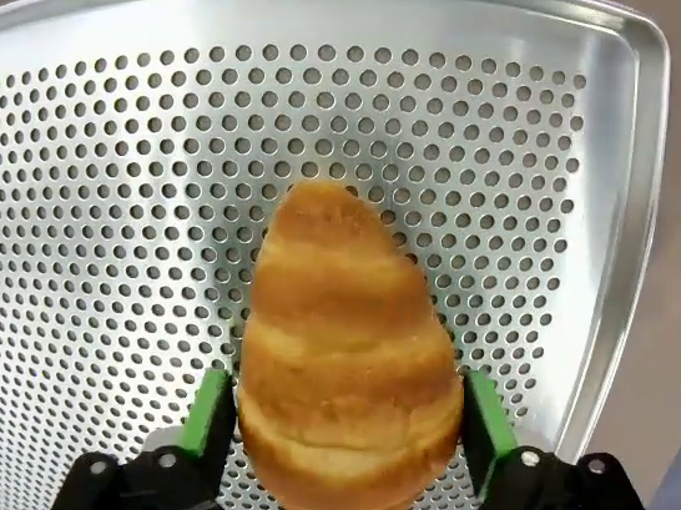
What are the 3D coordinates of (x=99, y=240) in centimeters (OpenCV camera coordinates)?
(-8.3, -0.5, 14.0)

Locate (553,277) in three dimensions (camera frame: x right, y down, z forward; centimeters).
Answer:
(7.4, 0.8, 14.5)

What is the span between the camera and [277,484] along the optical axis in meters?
0.113

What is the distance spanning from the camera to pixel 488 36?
0.120 m

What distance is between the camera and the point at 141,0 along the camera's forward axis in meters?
0.115

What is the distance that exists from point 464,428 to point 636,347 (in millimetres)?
94

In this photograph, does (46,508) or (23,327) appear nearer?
(23,327)

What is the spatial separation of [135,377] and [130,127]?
0.093m

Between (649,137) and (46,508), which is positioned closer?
(649,137)

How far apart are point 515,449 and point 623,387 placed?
0.104 metres

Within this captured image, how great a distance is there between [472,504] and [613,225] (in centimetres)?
13.8

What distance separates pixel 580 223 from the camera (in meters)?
0.139

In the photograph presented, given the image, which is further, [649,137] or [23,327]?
[23,327]

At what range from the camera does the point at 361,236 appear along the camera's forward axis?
112 mm

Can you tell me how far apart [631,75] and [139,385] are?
211 mm

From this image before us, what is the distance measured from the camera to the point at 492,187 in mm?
135

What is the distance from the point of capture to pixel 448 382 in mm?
118

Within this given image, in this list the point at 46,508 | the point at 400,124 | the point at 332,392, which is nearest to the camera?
the point at 332,392

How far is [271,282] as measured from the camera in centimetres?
11.4

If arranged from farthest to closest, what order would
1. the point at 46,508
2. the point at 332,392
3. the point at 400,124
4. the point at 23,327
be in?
the point at 46,508 → the point at 23,327 → the point at 400,124 → the point at 332,392

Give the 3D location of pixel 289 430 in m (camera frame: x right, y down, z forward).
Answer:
(-0.013, 0.045, 0.110)

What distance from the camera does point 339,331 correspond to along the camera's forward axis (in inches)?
4.29
